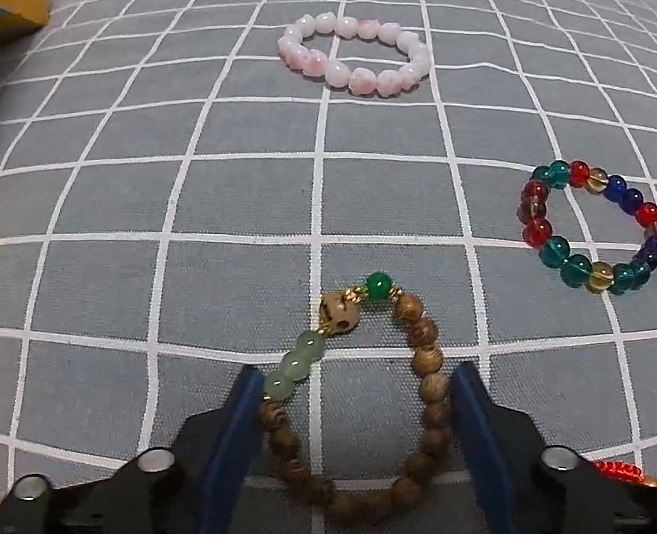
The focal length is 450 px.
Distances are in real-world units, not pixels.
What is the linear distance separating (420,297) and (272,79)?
0.402ft

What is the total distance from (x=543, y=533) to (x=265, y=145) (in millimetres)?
152

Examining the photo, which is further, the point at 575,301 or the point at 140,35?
the point at 140,35

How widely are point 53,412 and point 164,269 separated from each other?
5.9cm

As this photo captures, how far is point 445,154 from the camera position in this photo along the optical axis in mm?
162

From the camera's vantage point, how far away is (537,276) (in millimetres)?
135

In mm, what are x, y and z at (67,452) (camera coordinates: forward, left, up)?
(107, 78, -54)

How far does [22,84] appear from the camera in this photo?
0.20 metres

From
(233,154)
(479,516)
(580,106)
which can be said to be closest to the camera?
(479,516)

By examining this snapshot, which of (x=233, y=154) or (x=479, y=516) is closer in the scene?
(x=479, y=516)

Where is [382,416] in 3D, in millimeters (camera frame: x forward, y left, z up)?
(114, -14, -40)

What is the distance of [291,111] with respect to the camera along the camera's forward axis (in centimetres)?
17.5

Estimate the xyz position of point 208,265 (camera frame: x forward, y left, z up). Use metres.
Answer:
(0.136, 0.037, 0.000)

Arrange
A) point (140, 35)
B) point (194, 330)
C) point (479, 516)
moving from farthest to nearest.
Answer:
point (140, 35) > point (194, 330) > point (479, 516)

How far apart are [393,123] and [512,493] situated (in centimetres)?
14.4

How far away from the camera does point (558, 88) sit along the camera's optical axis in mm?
194

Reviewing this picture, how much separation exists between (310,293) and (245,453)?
0.05 m

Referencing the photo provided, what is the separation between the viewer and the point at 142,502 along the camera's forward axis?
6.4 centimetres

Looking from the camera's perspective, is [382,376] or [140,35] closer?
[382,376]

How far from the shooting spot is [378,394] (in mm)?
117

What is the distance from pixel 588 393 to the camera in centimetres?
11.5

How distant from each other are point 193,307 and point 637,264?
0.15 meters

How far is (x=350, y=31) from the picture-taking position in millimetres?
211
